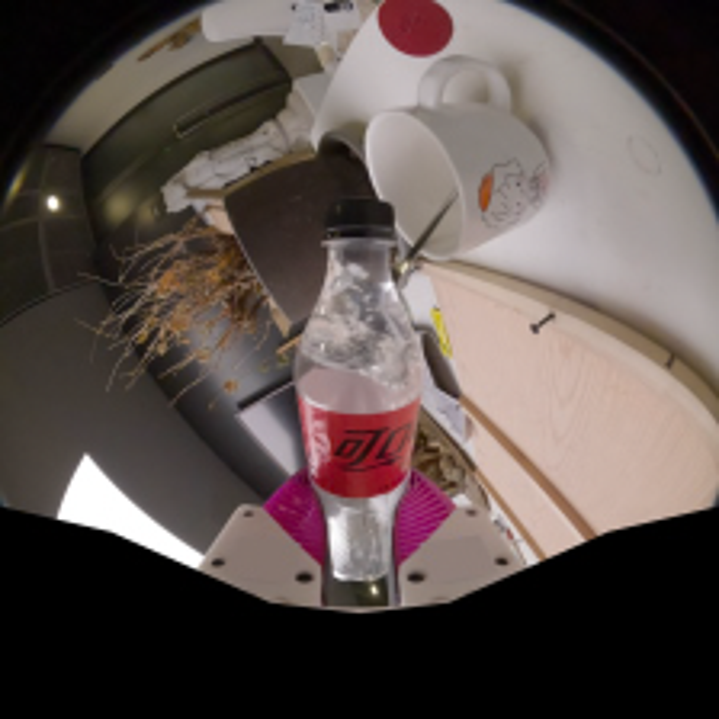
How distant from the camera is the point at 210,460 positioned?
2552 mm

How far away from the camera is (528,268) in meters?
0.184

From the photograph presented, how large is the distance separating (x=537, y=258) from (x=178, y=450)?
2.932 metres

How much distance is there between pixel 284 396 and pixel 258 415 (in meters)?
0.343

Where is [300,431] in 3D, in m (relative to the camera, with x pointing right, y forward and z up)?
(-0.622, 2.743, -0.750)

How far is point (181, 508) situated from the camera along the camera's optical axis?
5.935ft

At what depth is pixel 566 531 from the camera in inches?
10.26

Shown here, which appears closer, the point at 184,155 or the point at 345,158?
the point at 345,158

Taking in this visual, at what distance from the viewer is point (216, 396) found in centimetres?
248.3

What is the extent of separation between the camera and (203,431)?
2.582 m

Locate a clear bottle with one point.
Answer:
[357,402]

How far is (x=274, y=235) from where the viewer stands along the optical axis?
278mm

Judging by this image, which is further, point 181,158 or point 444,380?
point 181,158

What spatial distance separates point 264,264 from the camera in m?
0.286

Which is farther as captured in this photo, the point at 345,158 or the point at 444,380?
the point at 444,380

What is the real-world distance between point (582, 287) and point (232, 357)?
263.9cm

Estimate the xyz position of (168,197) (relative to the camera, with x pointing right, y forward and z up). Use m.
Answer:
(-1.391, 1.385, 1.159)

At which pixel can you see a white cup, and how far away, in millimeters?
(457, 165), 85 millimeters

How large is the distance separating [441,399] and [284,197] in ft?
1.731
